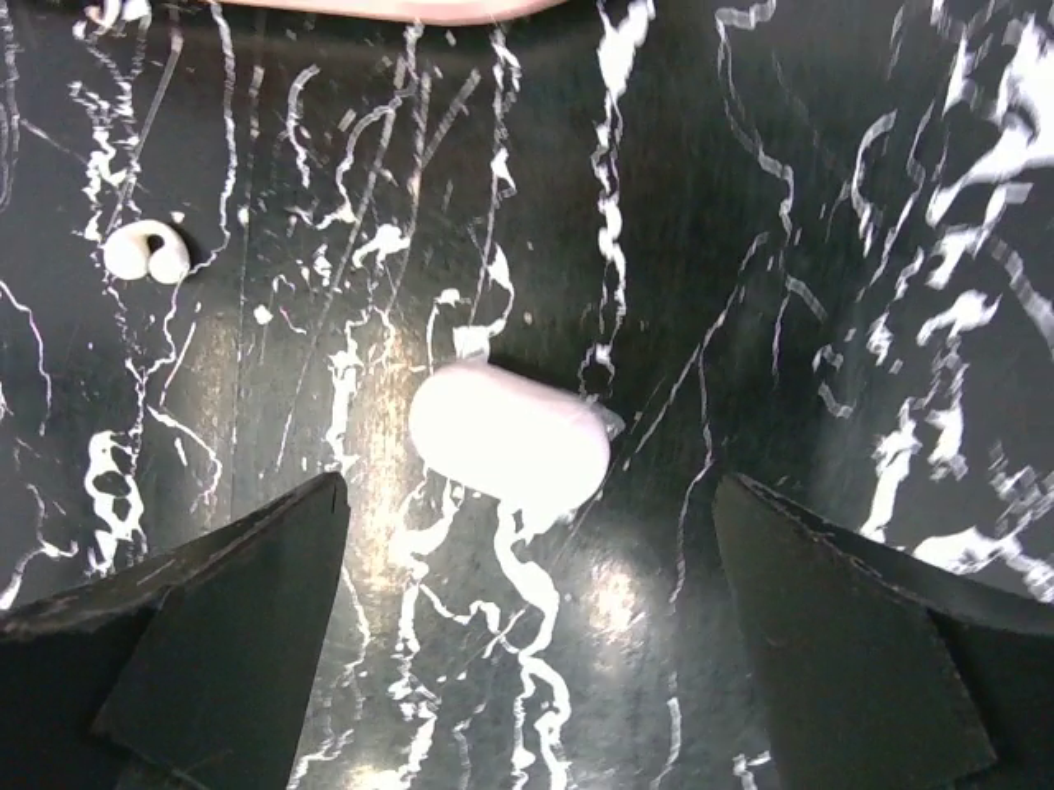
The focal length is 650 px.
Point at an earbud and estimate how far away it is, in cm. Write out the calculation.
Position in the image: (125, 250)
Endpoints: (102, 252), (188, 252)
Apparent span = 188 - 102 = 86 px
True span ≈ 3.0 cm
Depth = focal length × true span / apparent span = 650 × 3.0 / 86 = 22.7 cm
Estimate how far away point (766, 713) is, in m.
0.116
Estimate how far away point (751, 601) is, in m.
0.124
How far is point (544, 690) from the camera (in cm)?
24.0
